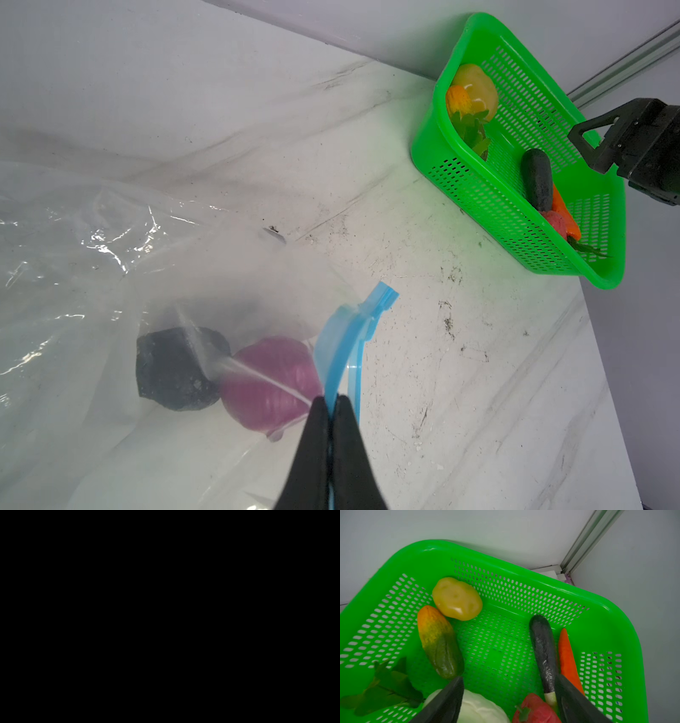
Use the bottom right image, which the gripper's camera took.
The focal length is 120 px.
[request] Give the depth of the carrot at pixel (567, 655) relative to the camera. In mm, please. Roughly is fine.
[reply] 218 mm
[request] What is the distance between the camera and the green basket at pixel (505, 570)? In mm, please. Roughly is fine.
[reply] 190 mm
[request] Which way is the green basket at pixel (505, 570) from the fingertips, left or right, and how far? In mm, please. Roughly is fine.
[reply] left by 1 mm
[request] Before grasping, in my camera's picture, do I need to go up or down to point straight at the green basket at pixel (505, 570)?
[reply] up
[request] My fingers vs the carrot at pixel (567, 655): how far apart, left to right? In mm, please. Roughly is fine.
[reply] right by 111 mm
